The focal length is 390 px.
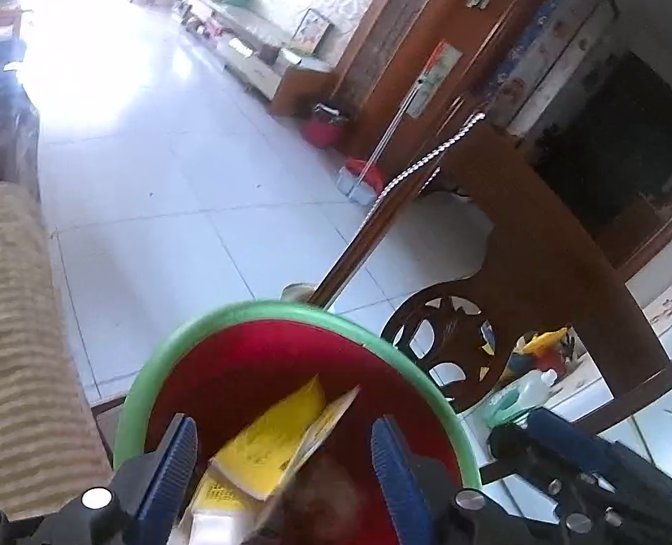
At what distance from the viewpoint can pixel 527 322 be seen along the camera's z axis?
0.42 metres

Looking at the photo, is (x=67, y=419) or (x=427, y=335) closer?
(x=67, y=419)

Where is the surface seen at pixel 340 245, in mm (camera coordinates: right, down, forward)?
(21, -120, 1744)

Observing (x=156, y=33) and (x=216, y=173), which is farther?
(x=156, y=33)

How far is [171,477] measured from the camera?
0.08 meters

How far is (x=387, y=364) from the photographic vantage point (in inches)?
11.94

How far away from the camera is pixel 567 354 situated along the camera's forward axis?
4.798 ft

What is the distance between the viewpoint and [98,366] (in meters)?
0.89

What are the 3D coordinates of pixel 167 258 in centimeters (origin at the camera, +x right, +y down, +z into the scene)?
(-56.9, -6.0, 124.7)

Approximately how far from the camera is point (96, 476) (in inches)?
7.25

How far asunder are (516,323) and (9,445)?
1.635 feet

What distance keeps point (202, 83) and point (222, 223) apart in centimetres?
145.7

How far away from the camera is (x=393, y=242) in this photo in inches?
76.93

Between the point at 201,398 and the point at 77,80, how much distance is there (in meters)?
2.45

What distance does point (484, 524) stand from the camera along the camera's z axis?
0.06 metres

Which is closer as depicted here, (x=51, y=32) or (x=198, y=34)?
(x=51, y=32)

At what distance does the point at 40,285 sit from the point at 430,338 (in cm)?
47.0
